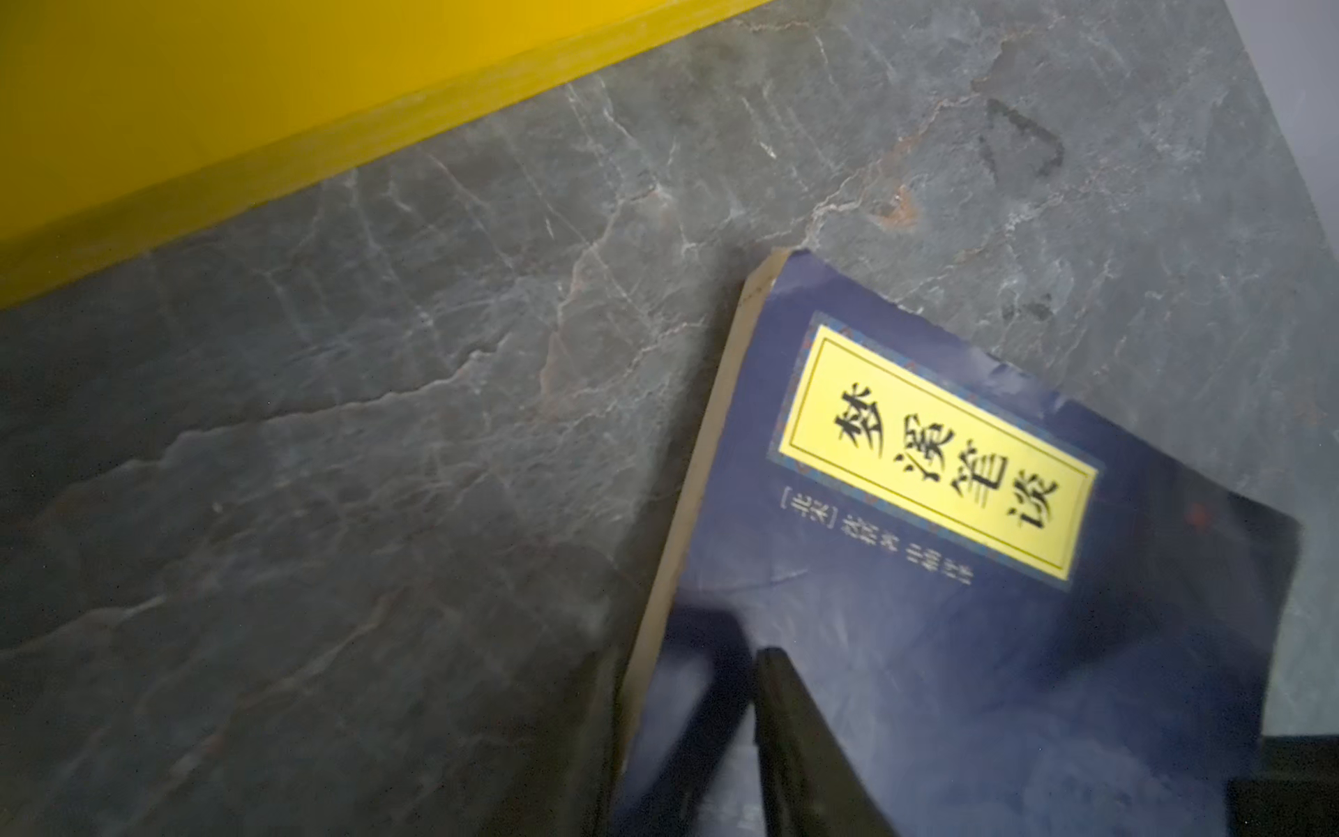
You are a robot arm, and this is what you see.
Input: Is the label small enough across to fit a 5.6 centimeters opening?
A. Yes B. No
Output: A. Yes
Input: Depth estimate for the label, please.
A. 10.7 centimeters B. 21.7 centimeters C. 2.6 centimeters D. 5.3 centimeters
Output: A. 10.7 centimeters
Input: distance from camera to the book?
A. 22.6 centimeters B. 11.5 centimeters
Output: B. 11.5 centimeters
